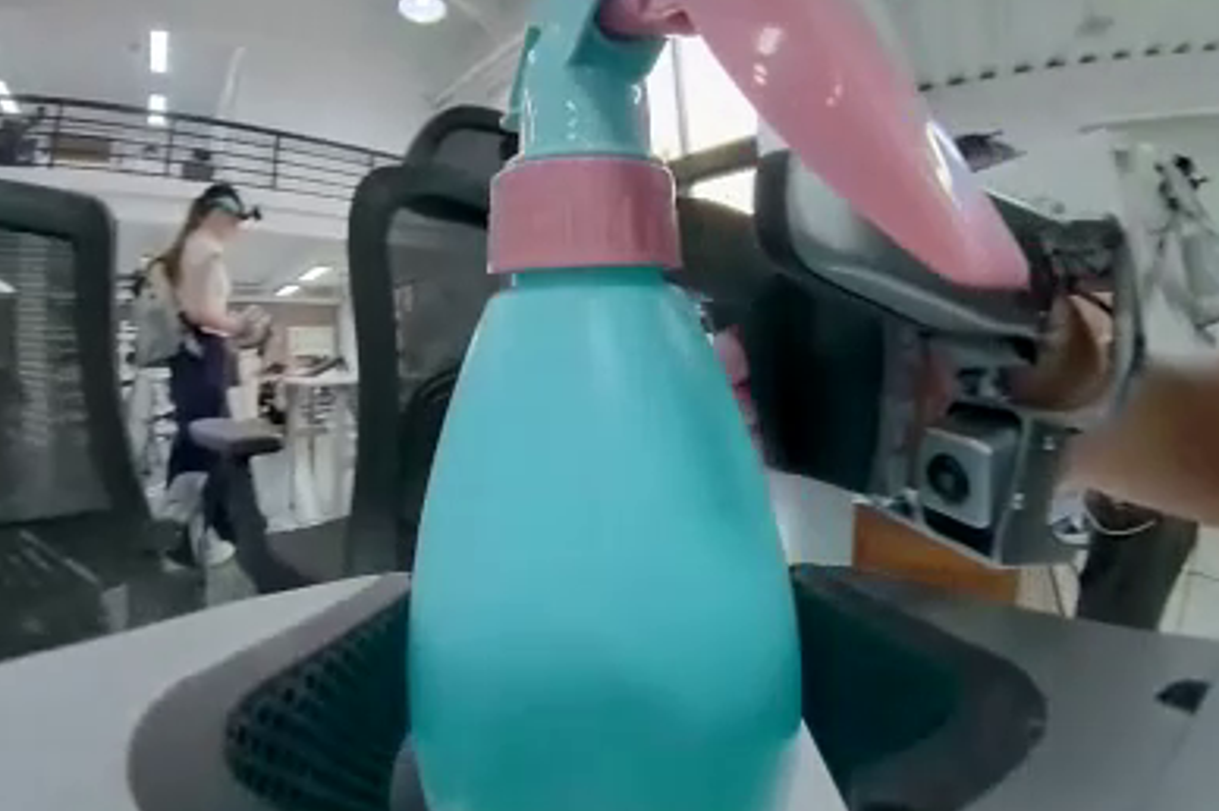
[INFO] true distance the pink collar at 582,212 to the teal spray bottle at 601,645: 8.2 centimeters
[INFO] the pink collar at 582,212 end-to-end length: 3.9 centimeters
[INFO] camera range to the teal spray bottle at 601,645: 7.3 centimeters
[INFO] range to the pink collar at 582,212: 9.4 centimeters
